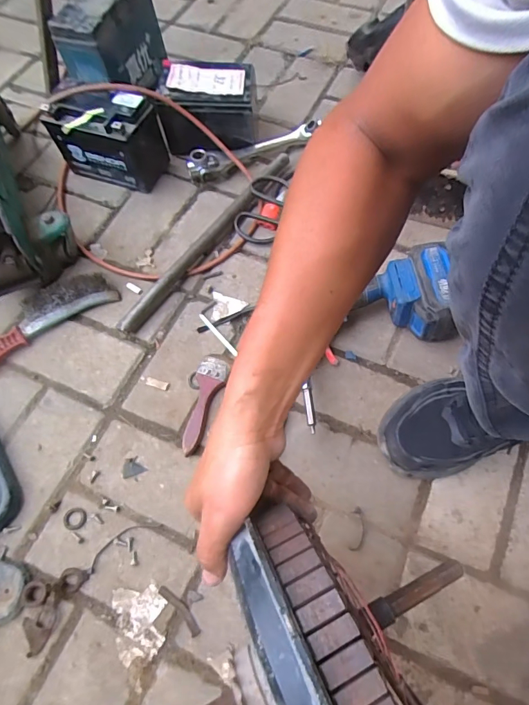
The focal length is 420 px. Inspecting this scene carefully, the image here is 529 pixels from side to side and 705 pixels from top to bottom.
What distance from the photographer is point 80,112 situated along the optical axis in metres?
0.661

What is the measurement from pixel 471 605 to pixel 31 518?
1.654 feet

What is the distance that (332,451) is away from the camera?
49.7 centimetres

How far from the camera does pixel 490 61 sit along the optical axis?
0.186m

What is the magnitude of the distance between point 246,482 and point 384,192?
21.7 centimetres

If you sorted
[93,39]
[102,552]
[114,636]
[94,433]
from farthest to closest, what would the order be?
[93,39]
[94,433]
[102,552]
[114,636]

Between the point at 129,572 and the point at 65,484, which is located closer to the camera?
the point at 129,572

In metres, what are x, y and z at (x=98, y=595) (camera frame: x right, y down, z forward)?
(-0.178, 0.268, 0.451)

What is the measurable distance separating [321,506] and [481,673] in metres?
0.229

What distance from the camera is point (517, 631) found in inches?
15.18

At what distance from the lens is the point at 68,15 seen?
659 mm

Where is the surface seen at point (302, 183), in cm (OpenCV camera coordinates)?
(2.8, -11.3, 29.2)

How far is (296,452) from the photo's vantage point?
1.631 ft

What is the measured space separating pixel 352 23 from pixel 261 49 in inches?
8.01

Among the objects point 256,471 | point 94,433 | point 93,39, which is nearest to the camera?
point 256,471

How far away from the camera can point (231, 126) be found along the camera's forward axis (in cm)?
71.5

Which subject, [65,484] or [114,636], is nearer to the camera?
[114,636]

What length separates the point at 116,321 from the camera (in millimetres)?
617

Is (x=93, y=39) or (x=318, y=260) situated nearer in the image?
(x=318, y=260)

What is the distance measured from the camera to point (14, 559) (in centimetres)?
47.8

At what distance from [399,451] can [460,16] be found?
1.231 feet

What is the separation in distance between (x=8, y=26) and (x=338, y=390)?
3.436 ft

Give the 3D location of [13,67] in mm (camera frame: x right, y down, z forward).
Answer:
(-481, -549, 918)
